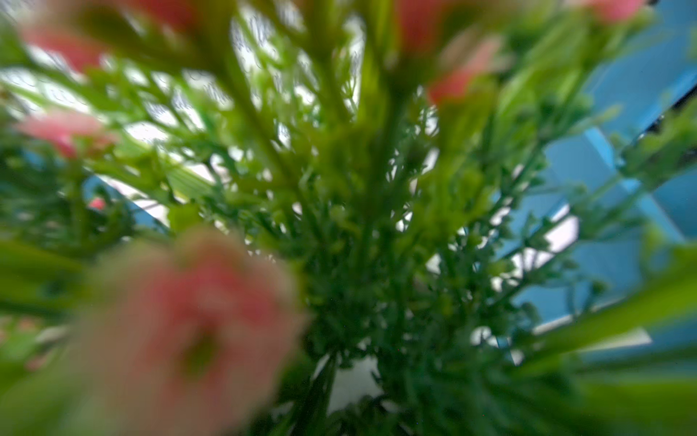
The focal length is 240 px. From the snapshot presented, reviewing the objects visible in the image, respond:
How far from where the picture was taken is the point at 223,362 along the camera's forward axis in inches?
1.65

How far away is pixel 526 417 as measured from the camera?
50mm

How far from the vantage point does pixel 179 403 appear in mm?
38

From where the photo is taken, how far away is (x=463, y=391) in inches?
3.25

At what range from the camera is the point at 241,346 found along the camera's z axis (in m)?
0.044

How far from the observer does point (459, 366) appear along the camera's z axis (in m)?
0.088

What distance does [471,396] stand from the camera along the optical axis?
3.10 inches

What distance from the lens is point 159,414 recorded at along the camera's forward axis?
3.7 centimetres
